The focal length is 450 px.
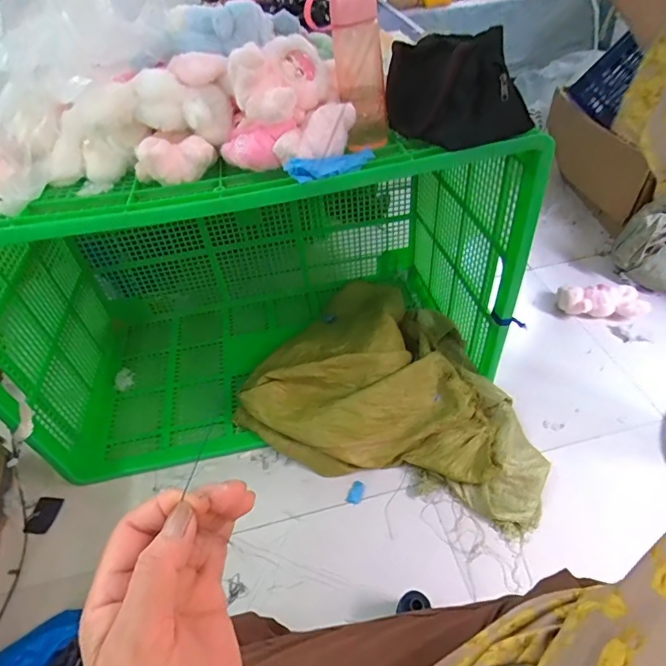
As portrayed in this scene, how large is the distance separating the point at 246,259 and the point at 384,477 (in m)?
0.761

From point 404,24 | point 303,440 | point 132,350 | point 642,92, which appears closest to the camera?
point 642,92

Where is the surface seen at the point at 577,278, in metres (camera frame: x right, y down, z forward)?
(0.791, -0.177, 1.465)

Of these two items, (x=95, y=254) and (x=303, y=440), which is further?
(x=95, y=254)

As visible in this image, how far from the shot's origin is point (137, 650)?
19.3 centimetres

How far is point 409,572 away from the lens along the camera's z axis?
90.3cm

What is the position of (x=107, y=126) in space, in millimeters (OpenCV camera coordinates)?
(-343, -314, 688)

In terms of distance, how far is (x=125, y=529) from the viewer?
0.767 feet

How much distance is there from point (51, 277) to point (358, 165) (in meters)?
0.876

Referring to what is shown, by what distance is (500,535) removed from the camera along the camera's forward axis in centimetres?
92.6

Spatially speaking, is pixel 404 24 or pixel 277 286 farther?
pixel 404 24

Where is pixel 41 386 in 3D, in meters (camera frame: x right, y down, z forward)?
(-0.653, 0.119, 1.013)

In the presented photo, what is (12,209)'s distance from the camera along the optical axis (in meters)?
0.654

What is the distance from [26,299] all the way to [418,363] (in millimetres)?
910

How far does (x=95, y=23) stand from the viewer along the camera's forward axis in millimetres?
643

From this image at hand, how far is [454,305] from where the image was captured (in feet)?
3.909

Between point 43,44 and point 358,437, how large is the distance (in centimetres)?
87.0

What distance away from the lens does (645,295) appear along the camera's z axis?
135.1 cm

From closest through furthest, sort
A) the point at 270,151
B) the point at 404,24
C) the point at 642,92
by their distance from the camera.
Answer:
the point at 642,92
the point at 270,151
the point at 404,24

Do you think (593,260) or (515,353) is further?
(593,260)

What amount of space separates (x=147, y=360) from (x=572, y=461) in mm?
1169

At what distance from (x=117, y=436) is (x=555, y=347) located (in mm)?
1207

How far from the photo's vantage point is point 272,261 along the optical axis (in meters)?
1.413
